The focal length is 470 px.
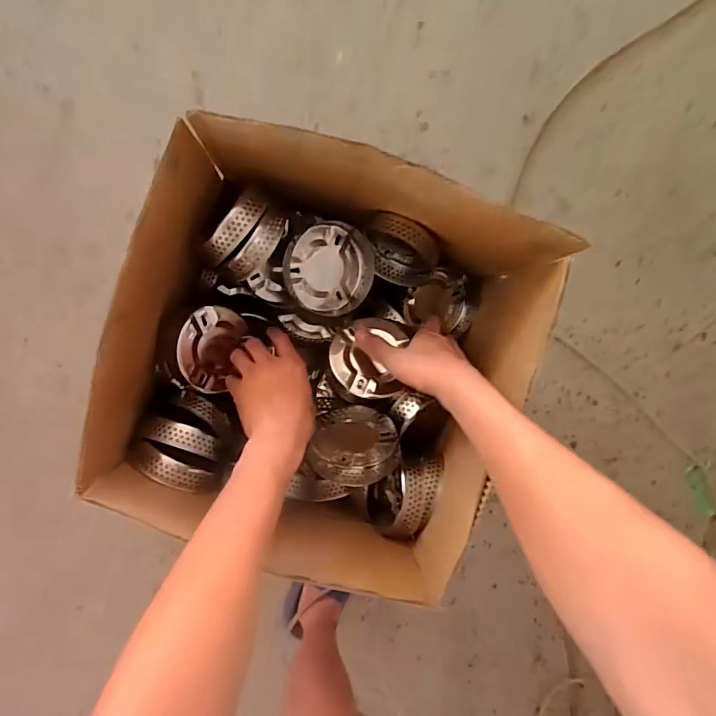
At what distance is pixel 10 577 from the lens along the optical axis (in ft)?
2.92

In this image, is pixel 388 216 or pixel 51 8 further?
pixel 51 8

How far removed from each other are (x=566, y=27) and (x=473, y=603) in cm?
113.9

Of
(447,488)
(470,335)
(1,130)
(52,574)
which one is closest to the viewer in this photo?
(447,488)

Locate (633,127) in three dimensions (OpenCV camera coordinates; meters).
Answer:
(0.496, -0.418, 0.926)

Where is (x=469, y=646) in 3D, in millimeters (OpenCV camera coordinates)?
(237, 638, 1025)

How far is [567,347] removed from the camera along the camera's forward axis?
0.96m

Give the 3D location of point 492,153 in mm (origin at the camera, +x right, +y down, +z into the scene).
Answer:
(237, -371, 896)

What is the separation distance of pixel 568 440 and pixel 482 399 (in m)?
0.70

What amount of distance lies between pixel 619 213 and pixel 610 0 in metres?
0.40

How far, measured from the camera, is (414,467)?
548 millimetres

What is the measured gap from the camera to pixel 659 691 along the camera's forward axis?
22.5 centimetres

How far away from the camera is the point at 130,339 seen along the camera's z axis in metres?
0.45

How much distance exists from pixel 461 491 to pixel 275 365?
0.757 feet

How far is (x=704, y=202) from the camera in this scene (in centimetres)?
97.3

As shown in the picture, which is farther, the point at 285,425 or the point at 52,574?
the point at 52,574

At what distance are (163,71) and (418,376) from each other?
0.78m

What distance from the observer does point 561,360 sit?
96.1 cm

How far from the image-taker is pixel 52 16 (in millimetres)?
809

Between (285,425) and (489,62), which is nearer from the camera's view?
(285,425)

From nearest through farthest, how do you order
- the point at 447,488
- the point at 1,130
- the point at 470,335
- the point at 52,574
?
the point at 447,488 < the point at 470,335 < the point at 1,130 < the point at 52,574

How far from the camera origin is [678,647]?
224 millimetres

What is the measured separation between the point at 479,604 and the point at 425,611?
0.433 ft
